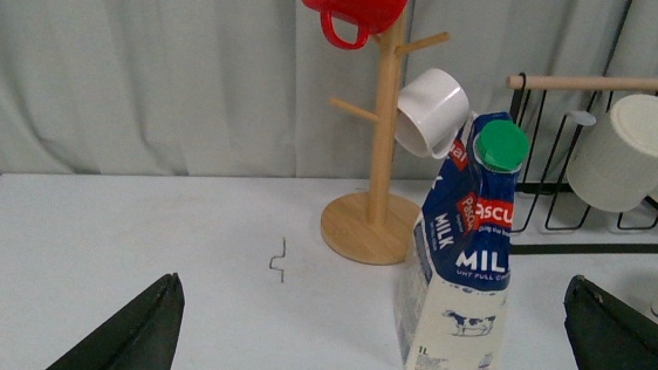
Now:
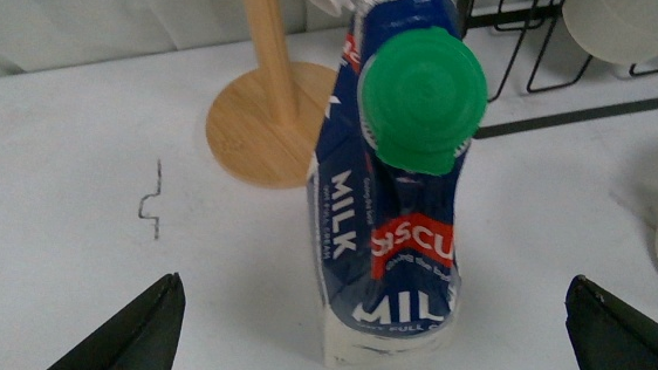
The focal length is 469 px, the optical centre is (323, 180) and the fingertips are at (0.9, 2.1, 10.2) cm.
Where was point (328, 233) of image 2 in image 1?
[435, 240]
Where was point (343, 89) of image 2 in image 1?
[446, 172]
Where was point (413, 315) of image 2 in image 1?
[488, 267]
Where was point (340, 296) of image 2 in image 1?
[446, 260]
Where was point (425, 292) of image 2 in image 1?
[496, 250]
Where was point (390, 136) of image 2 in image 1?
[490, 154]
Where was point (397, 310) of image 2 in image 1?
[480, 261]
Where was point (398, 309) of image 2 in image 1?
[481, 261]
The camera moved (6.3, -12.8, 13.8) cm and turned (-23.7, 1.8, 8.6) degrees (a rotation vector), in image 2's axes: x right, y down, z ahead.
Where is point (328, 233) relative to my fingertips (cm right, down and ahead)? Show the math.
Match in image 1: (435, 240)
Lens distortion: small
With the camera's turn undone = (435, 240) rotated by (23.7, -1.8, -8.6) degrees = (417, 25)
Shift in y = 25 - 233 = -208 px
Pixels from centre = 25 - 180 = -155 px
Depth = (focal length * move down - pixels from centre * move ahead) / shift = (469 * (-12.8) - (-155) * 13.8) / (-208) = (-6003.2 - (-2139)) / (-208) = -3864.2 / (-208) = 18.6 cm
Right of the camera = (x - centre x) * depth / focal length = (328 - 323) * 18.6 / 469 = 0.2 cm
Down from the camera = (y - centre y) * depth / focal length = (233 - 180) * 18.6 / 469 = 2.1 cm
From the fingertips = (right, down, depth) - fingertips = (0.2, 2.1, 18.6) - (0.9, 2.1, 10.2) = (-0.7, 0.0, 8.4) cm
Would closing now pinch that exact spot? no
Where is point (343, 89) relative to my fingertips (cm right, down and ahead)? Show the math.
Match in image 1: (446, 172)
Lens distortion: small
With the camera's turn undone = (446, 172) rotated by (23.7, -1.8, -8.6) degrees = (424, -54)
Shift in y = -54 - 89 = -143 px
Pixels from centre = -54 - 180 = -234 px
Depth = (focal length * move down - pixels from centre * move ahead) / shift = (469 * (-12.8) - (-234) * 13.8) / (-143) = (-6003.2 - (-3229.2)) / (-143) = -2774 / (-143) = 19.4 cm
Right of the camera = (x - centre x) * depth / focal length = (343 - 323) * 19.4 / 469 = 0.8 cm
Down from the camera = (y - centre y) * depth / focal length = (89 - 180) * 19.4 / 469 = -3.8 cm
From the fingertips = (right, down, depth) - fingertips = (0.8, -3.8, 19.4) - (0.9, 2.1, 10.2) = (-0.1, -5.9, 9.2) cm
Would closing now pinch that exact spot? no
